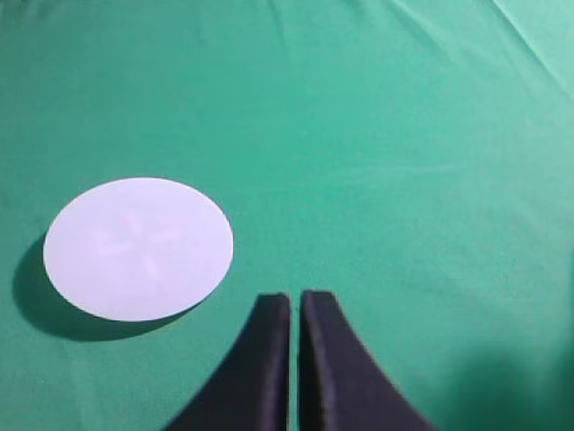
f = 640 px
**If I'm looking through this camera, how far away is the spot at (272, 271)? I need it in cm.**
approximately 40.7 cm

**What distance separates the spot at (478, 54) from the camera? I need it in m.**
approximately 0.572 m

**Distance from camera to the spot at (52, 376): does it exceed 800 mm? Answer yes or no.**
no

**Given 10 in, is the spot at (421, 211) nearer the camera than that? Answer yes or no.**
no

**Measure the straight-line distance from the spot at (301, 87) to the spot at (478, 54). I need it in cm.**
approximately 16.7 cm

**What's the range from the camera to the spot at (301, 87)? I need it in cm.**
approximately 54.4 cm

